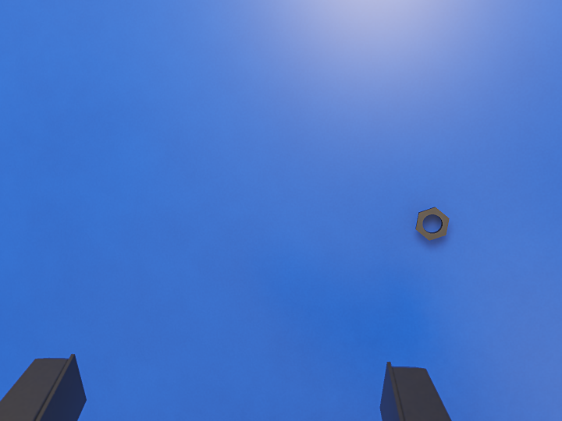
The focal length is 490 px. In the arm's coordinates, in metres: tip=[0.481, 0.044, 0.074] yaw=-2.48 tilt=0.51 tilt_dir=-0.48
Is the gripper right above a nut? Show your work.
Nut: at (437, 233)
Where the gripper would land: (303, 302)
Error right in the picture ≈ 0.045 m
Error up in the picture ≈ 0.027 m
Picture right, in the arm's axes = (cos(yaw), sin(yaw)) = (cos(-2.48), sin(-2.48)) = (-0.789, -0.614)
Picture up, in the arm's axes = (-sin(yaw), cos(yaw)) = (0.614, -0.789)
Move = error right × picture right + error up × picture up = 0.045 × (-0.789, -0.614) + 0.027 × (0.614, -0.789) = (-0.019, -0.049) m
Target = tip + move = (0.481, 0.044) + (-0.019, -0.049) = (0.462, -0.005) m
Length of the move = √((-0.019)² + (-0.049)²) = 0.053 m
Lined up (within 0.02 m)? 0.053 ≥ 0.02, so no
